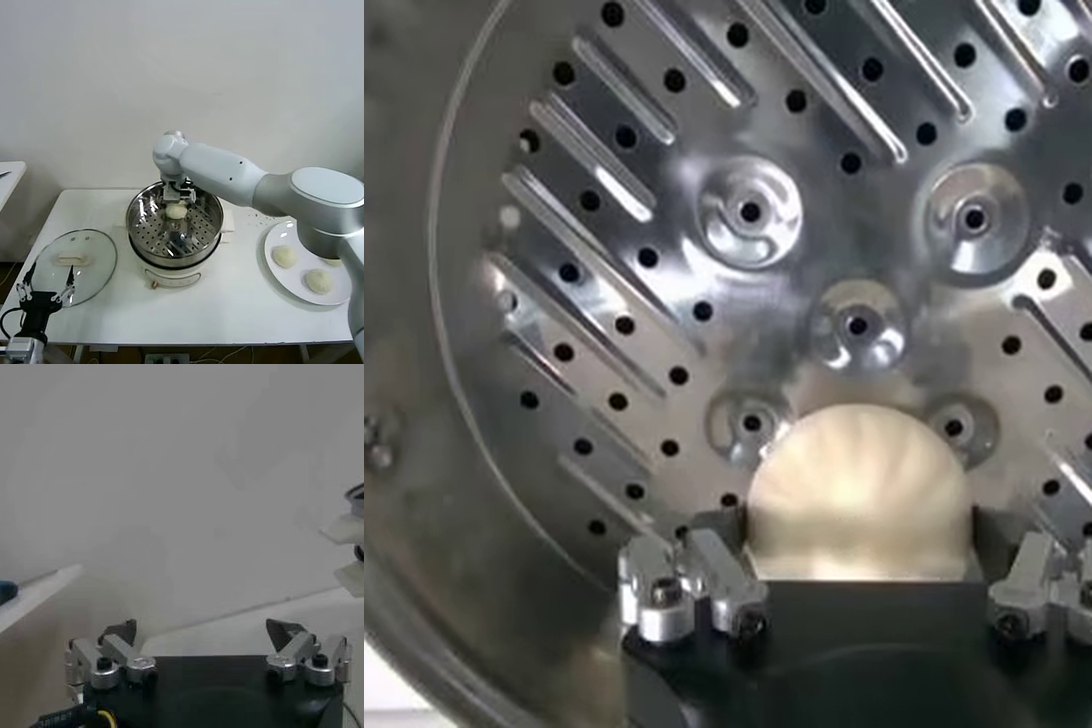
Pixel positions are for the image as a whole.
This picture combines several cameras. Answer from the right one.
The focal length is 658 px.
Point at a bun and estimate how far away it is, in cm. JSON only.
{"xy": [857, 499], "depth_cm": 22.7}
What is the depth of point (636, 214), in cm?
21.1
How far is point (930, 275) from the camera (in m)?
0.22
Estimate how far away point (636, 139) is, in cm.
20.3
